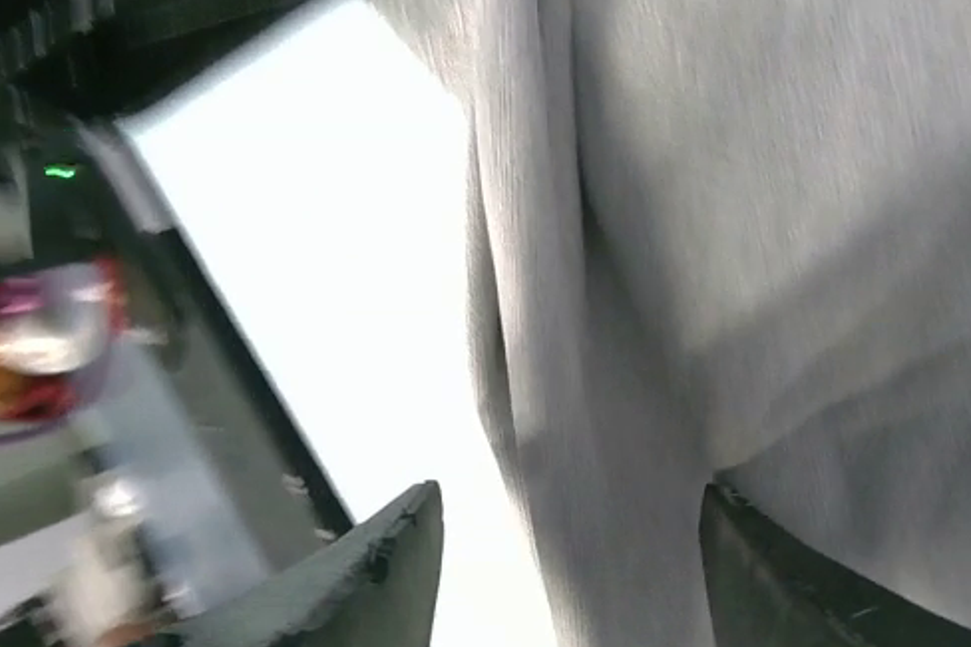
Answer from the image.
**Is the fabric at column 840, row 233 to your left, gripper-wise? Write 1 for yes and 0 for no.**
0

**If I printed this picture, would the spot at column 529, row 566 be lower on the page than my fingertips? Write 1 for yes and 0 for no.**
1

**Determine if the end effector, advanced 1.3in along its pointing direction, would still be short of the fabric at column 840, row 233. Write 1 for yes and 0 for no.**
0

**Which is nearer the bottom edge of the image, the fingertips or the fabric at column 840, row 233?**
the fingertips

